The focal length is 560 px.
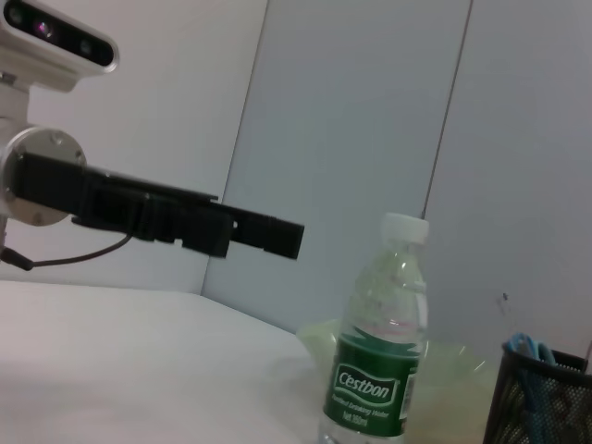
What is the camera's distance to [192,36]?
0.85 metres

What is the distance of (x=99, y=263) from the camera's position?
2.670 feet

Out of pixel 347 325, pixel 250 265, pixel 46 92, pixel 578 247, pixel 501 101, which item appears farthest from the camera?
pixel 250 265

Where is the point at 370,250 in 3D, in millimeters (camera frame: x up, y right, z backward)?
(-35, 89, -727)

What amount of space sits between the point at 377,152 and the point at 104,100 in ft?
1.25

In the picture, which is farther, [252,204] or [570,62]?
[252,204]

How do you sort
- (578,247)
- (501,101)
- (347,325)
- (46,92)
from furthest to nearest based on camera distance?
(46,92), (501,101), (578,247), (347,325)

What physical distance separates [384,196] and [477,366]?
237mm

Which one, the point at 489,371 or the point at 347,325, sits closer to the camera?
the point at 347,325

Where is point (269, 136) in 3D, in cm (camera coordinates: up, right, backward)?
(13.7, -5.2, -88.3)

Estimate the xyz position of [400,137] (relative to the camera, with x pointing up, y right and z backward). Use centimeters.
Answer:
(11.0, 12.5, -71.6)

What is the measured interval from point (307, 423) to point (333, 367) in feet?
0.22

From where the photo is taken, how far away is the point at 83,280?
0.80 metres

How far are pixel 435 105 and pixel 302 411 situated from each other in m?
0.41

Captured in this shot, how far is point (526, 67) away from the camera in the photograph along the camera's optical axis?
0.62 m

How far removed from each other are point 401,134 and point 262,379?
0.36 meters

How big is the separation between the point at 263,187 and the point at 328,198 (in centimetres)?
13.8

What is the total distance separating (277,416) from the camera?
447 millimetres

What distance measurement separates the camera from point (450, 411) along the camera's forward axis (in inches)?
17.95

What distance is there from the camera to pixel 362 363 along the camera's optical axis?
38.9 cm

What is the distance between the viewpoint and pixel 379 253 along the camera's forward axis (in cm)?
40.8

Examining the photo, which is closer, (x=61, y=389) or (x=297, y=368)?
(x=61, y=389)

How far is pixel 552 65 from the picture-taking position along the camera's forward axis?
59.8 cm
